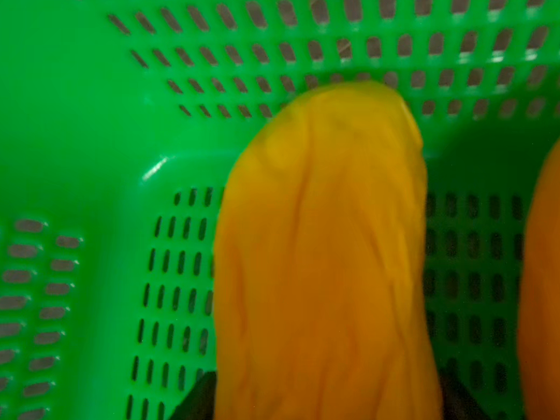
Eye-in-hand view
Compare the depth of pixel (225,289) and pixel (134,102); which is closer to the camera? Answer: pixel (225,289)
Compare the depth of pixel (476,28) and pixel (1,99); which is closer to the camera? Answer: pixel (476,28)
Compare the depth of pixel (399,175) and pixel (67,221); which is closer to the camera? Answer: pixel (399,175)
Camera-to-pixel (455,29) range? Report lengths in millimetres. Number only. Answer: 83
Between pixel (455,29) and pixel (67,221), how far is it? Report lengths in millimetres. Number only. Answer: 143
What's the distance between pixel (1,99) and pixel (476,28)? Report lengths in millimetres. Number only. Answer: 125
